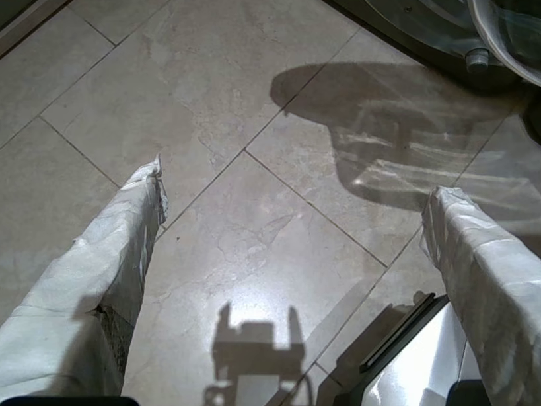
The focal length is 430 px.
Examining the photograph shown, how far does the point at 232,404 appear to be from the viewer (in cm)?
70.1

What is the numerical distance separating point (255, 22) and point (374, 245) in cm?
51.8

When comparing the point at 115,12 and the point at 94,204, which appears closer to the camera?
the point at 94,204

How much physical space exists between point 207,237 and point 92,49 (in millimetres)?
460

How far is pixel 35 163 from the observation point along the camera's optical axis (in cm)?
79.6

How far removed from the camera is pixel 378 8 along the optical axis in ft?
1.573

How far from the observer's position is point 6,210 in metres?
0.770

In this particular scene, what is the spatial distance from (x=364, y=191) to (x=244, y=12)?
456 millimetres

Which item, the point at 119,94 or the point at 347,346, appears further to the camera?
the point at 119,94

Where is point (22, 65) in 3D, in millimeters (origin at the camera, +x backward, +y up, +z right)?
(-850, 276, -500)

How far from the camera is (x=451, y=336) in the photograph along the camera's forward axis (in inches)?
19.52

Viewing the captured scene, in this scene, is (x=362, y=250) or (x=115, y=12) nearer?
(x=362, y=250)

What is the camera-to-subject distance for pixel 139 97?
84.8 centimetres

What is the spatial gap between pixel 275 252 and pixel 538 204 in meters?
0.506

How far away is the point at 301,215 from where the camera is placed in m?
0.798

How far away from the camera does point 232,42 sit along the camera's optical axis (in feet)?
2.931

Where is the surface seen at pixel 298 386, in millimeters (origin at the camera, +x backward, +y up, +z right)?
(-714, -307, 45)

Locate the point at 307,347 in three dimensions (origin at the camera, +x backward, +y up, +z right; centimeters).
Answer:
(-73.3, -24.7, 6.2)

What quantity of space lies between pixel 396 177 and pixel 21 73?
765 mm

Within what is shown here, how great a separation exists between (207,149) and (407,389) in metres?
0.539

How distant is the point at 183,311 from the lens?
73.8 cm
